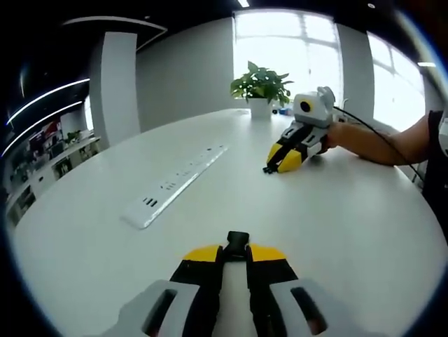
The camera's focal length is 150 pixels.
Question: Does the camera see the round white table near 336,232 from a shorter distance than the long white power strip near 175,185? Format: JSON
Answer: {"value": true}

Question: Looking at this photo, would you say the potted green plant near 262,85 is nearer to the camera than the buckle near 238,240? Format: JSON
Answer: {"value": false}

Question: Are the camera and the point at 303,195 separated by more than 24 cm? Format: JSON
Answer: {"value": false}

Question: depth check: the point at 217,86 beyond the point at 129,247? Format: JSON
Answer: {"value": true}

Question: How far away does the point at 164,84 sit from the point where this was shot? Measure in cm. Format: JSON
Answer: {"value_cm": 223.0}

Question: how far away is the buckle near 238,240 from the round white table near 336,232
Measure in cm. Format: JSON
Answer: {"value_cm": 11.1}

Question: what depth is the point at 289,202 at
Measure in cm. Format: JSON
Answer: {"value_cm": 17.5}

